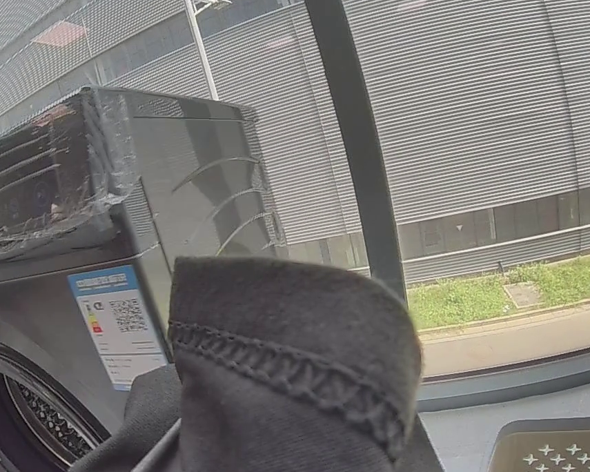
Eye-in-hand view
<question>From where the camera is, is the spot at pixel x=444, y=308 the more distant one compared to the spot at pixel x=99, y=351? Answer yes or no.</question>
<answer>Yes</answer>
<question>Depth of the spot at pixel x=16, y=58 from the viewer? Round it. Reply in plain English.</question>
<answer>About 92 centimetres.</answer>
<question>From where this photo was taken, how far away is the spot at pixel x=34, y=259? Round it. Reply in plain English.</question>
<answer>24 centimetres, roughly.</answer>
